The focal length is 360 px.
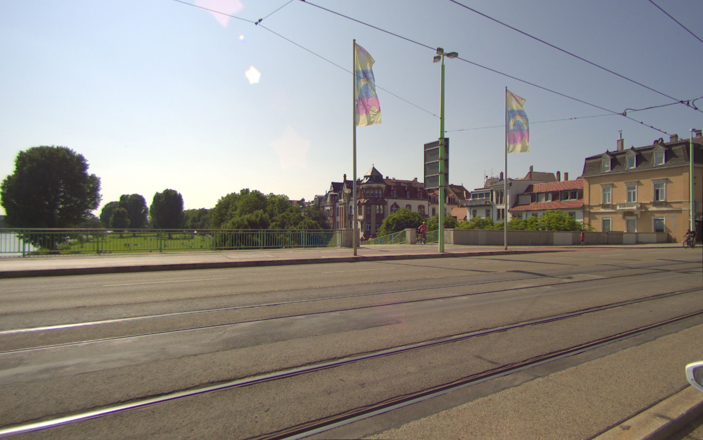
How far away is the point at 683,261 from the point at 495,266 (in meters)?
8.94

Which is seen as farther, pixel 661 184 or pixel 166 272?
pixel 661 184

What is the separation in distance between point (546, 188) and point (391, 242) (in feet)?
131

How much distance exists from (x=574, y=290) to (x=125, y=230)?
1747 cm

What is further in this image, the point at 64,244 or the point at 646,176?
the point at 646,176

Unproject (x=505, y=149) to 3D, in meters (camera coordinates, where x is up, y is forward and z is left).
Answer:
(4.47, 22.86, -9.61)

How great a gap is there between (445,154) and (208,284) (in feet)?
49.4

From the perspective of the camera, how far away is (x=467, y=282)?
879cm

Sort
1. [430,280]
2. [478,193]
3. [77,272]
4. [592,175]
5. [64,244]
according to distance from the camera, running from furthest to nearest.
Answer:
[478,193]
[592,175]
[64,244]
[77,272]
[430,280]

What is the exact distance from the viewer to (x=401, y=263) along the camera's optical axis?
45.5ft

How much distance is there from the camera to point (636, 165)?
138 feet

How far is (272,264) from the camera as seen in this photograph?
533 inches

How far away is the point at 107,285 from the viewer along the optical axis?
863 cm

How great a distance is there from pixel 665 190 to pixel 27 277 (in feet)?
173

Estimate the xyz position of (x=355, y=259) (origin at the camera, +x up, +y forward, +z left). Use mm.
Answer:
(-1556, 15876, -66)

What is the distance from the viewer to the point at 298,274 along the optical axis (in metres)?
10.8

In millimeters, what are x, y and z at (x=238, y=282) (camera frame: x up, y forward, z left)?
(-1435, 9023, 2902)

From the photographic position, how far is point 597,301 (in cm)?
682

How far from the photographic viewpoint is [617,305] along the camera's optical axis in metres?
6.50

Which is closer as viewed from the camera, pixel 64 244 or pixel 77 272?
pixel 77 272

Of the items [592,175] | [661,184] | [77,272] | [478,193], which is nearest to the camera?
[77,272]

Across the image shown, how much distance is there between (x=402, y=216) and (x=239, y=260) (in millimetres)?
54274

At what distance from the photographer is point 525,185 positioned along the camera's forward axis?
60.7 m
